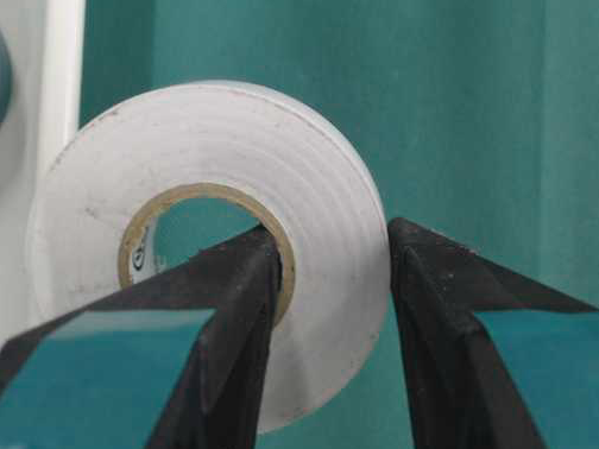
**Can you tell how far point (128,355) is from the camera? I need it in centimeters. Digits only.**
8.9

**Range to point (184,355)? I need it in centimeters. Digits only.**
8.6

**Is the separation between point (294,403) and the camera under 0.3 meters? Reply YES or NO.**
YES

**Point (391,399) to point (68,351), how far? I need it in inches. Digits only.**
6.9

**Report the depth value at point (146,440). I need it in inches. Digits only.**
2.9

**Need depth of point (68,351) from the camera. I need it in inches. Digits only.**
3.6

